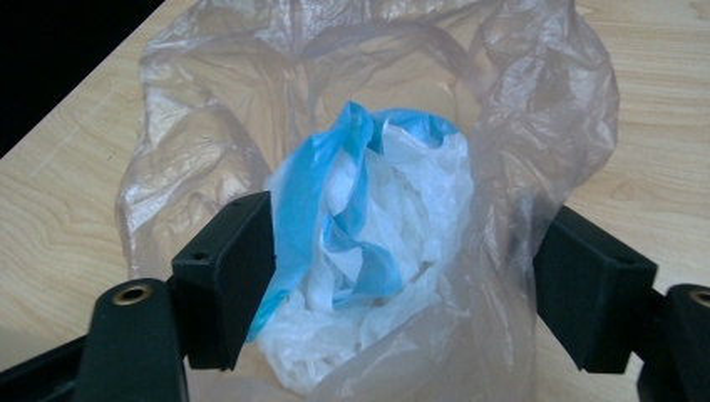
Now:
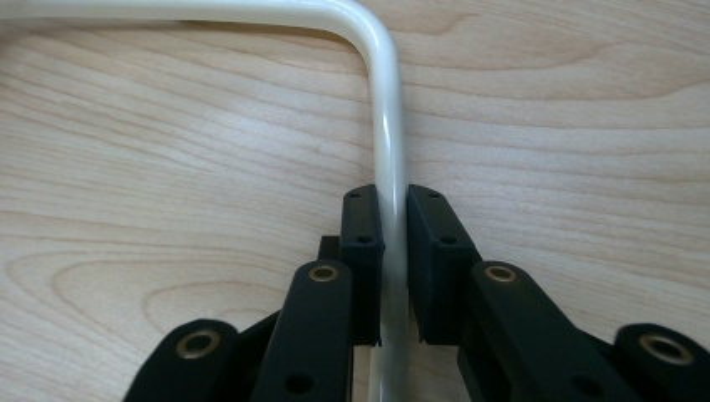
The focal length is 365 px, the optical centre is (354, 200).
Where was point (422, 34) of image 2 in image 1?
out of view
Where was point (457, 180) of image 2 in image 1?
out of view
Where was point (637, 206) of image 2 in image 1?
out of view
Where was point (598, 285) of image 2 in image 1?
out of view
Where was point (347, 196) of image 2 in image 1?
on the gripper
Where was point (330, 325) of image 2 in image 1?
on the gripper
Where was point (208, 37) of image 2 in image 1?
out of view
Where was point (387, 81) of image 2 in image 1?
out of view
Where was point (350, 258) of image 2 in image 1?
on the gripper
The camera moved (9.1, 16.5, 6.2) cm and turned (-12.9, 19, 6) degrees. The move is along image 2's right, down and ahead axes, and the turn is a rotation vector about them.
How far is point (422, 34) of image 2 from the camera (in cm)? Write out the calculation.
In image 1: out of view, so can't triangulate
Estimated depth ~ 13.7 cm
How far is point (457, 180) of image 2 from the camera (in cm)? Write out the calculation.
In image 1: out of view, so can't triangulate
Estimated depth ~ 12.0 cm
